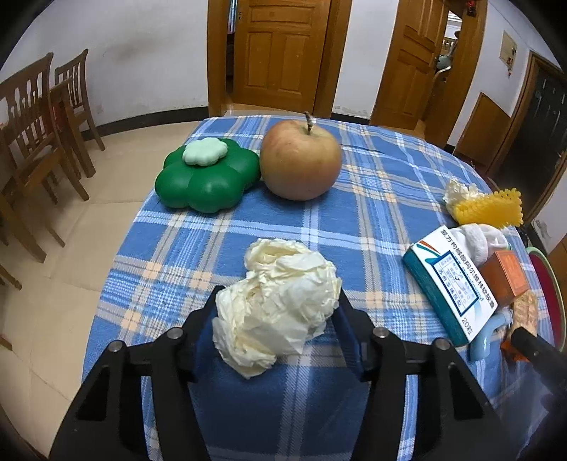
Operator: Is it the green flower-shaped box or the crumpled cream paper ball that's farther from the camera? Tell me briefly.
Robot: The green flower-shaped box sits farther back.
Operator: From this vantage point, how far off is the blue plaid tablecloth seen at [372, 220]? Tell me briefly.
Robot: Maybe 179 mm.
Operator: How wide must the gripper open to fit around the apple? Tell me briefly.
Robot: Best guess: 65 mm.
